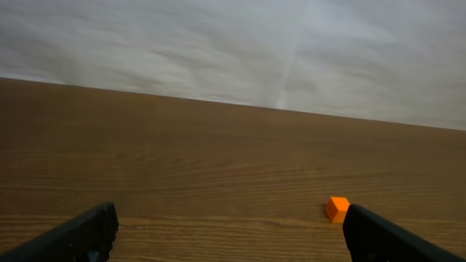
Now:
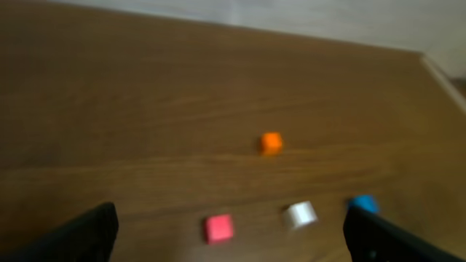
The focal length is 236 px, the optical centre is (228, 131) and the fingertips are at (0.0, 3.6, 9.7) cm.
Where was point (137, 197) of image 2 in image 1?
[197, 255]
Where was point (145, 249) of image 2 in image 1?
out of view
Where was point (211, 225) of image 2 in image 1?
out of view
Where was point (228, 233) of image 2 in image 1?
out of view
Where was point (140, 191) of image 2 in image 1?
[200, 249]
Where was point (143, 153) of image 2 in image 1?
[203, 211]
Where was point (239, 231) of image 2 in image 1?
out of view
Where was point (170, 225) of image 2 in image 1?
out of view
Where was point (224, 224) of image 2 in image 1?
out of view
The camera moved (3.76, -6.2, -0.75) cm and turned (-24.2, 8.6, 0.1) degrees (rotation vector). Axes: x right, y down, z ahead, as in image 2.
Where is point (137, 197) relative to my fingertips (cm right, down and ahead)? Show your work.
Match in image 1: (197, 255)
Lens distortion: small
With the camera's turn undone = (197, 255) rotated by (24.2, -8.6, -0.1) degrees = (165, 147)
Parallax in y = 147 − 197 = -50 px
Pixels from centre = 147 − 131 = 16 px
Depth = (focal length × move down − pixels from centre × move ahead) / parallax = (236 × (-6.2) − 16 × (-0.75)) / (-50) = (-1463.2 − (-12)) / (-50) = -1451.2 / (-50) = 29.0 cm
Right of the camera = (x − centre x) × depth / focal length = (137 − 228) × 29.0 / 236 = -11.2 cm
Down from the camera = (y − centre y) × depth / focal length = (197 − 131) × 29.0 / 236 = 8.1 cm
From the fingertips = (right, down, depth) − fingertips = (-11.2, 8.1, 29.0) − (0.0, 3.6, 9.7) = (-11.2, 4.5, 19.3) cm
Would the fingertips close on that exact spot? no
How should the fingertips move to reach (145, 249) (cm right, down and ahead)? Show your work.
Match in image 1: out of view, so can't triangulate
Depth ≈ 26.5 cm
Right of the camera ≈ -9.4 cm
Down from the camera ≈ 13.4 cm
From the fingertips = (right, down, depth) − fingertips = (-9.4, 13.4, 26.5) − (0.0, 3.6, 9.7) = (-9.4, 9.8, 16.8) cm
Would the fingertips close on that exact spot? no
